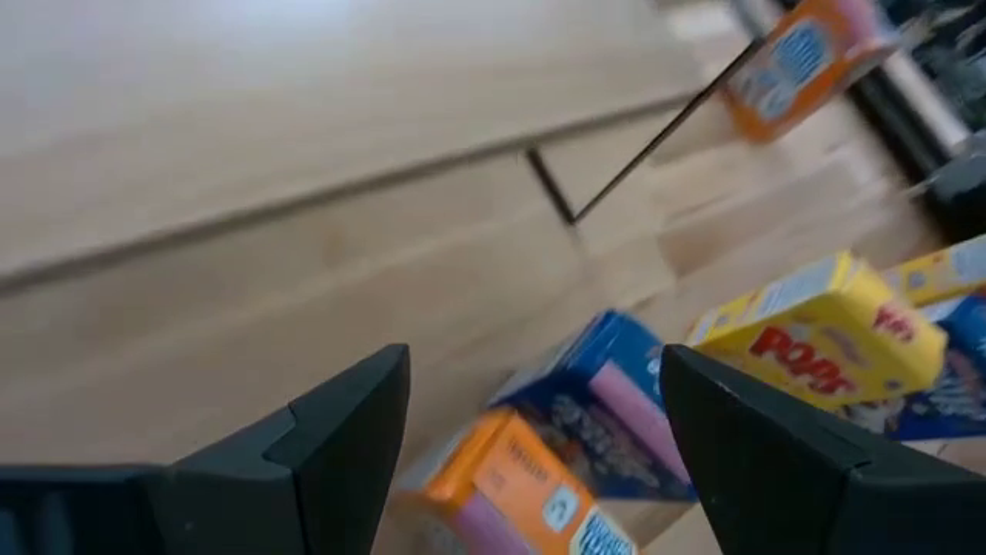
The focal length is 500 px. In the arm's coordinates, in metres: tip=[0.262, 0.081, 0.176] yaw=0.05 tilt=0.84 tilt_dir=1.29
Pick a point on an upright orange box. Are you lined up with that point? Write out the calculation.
Upright orange box: at (516, 486)
Where the gripper would land if lowered straight down: (398, 453)
Error right in the picture ≈ 0.021 m
Error up in the picture ≈ -0.021 m
Picture right, in the arm's axes = (cos(yaw), sin(yaw)) = (cos(0.05), sin(0.05)) = (0.999, 0.050)
Picture up, in the arm's axes = (-sin(yaw), cos(yaw)) = (-0.050, 0.999)
Move = error right × picture right + error up × picture up = 0.021 × (0.999, 0.050) + (-0.021) × (-0.050, 0.999) = (0.022, -0.020) m
Target = tip + move = (0.262, 0.081) + (0.022, -0.020) = (0.284, 0.061) m
Length of the move = √(0.022² + (-0.020)²) = 0.030 m
Lined up (within 0.02 m)? 0.030 ≥ 0.02, so no
